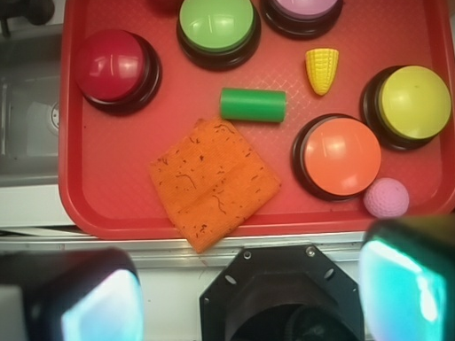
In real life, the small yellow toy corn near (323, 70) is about 4.6 centimetres long.
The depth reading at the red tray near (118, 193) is 29.8 centimetres.
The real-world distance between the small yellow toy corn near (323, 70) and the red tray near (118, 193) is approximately 24.0 centimetres.
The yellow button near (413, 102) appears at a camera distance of 26.2 centimetres.
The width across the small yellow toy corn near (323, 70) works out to 2.8 centimetres.
